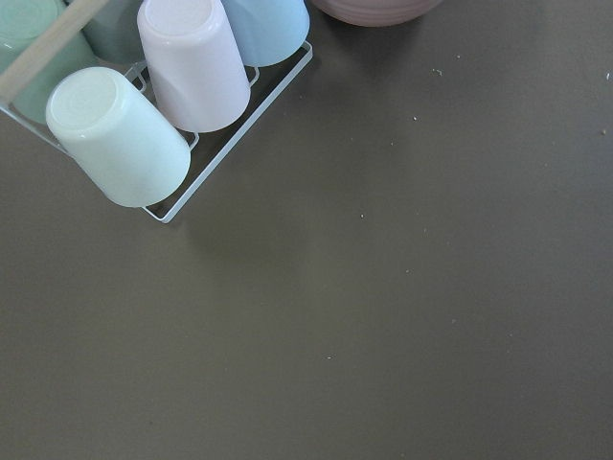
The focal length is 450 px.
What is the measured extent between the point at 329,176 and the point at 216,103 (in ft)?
0.461

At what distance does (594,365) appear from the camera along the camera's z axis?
0.391 meters

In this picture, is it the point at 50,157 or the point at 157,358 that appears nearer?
the point at 157,358

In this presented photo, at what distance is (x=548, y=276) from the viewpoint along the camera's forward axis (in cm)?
40.7

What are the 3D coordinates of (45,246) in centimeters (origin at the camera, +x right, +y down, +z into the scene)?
(-25.5, 1.4, 43.5)

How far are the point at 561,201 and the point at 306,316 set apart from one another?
0.263 meters

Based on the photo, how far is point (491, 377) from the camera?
393 millimetres

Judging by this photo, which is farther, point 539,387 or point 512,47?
point 512,47

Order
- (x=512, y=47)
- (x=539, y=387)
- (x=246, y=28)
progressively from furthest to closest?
1. (x=512, y=47)
2. (x=539, y=387)
3. (x=246, y=28)

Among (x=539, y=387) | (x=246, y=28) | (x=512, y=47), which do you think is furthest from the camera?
(x=512, y=47)

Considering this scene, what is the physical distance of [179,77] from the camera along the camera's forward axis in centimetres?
30.7

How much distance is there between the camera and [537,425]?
38.4 cm

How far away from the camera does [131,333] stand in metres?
0.415

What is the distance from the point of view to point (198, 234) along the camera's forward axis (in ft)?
1.409

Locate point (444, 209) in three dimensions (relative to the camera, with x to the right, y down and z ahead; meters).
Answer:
(0.131, -0.022, 0.422)

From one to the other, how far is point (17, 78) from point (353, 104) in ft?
0.934

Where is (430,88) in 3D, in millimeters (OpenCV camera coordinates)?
(123, -144, 445)

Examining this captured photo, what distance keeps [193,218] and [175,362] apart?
135 mm

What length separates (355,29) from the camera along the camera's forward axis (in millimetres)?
461

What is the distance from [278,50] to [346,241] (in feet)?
0.582

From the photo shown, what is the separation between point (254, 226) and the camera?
0.428 m

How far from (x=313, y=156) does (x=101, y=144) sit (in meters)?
0.207
